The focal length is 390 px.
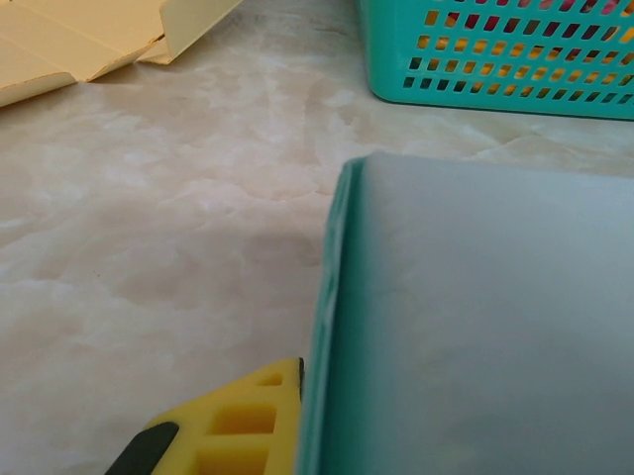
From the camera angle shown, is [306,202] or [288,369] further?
[306,202]

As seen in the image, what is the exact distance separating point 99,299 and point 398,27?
0.195 m

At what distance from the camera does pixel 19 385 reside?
12.8cm

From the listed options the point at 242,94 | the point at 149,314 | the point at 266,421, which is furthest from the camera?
the point at 242,94

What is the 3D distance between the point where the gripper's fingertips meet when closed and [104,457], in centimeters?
7.4

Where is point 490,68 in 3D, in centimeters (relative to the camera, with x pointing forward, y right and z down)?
(22.5, 10.5, -10.0)

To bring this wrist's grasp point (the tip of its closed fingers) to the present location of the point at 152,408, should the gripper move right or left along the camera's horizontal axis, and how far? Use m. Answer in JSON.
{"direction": "left", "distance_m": 0.053}

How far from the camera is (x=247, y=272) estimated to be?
16.3cm

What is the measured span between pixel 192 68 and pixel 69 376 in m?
0.214

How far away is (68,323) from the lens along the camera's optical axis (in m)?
0.143

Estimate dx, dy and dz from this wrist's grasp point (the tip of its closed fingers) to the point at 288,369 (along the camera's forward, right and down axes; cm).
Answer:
(-0.9, -0.6, -0.6)

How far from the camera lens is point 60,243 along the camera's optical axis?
166 mm

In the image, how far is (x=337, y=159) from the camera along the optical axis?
215 millimetres

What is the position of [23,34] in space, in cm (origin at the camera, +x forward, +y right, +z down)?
(27.9, -20.8, -15.0)

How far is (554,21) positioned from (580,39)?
0.071 ft

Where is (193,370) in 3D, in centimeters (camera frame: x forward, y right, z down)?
(13.5, -4.1, 4.5)

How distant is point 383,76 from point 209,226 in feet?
0.467

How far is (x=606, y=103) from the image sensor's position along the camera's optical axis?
245 mm

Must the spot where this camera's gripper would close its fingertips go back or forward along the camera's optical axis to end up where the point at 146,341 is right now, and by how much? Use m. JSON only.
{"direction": "forward", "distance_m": 0.047}

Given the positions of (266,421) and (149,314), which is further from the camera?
(149,314)

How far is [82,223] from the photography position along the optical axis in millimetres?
174

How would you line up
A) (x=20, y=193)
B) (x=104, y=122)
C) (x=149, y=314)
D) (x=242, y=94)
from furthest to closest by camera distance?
(x=242, y=94), (x=104, y=122), (x=20, y=193), (x=149, y=314)

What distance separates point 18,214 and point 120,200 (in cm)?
4.4

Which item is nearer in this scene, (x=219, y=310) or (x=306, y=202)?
(x=219, y=310)

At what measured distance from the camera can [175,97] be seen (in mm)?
243

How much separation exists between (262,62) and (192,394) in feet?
0.767

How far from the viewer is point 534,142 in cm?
23.9
